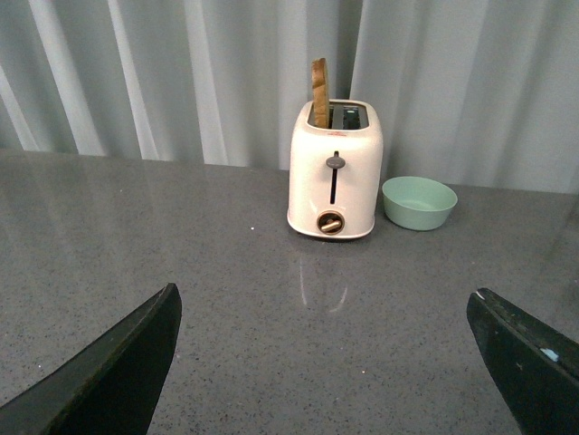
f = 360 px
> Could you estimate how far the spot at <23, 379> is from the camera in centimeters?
34.8
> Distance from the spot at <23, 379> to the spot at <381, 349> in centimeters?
35.8
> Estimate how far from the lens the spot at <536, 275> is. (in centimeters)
48.8
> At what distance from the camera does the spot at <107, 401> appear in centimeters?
6.7
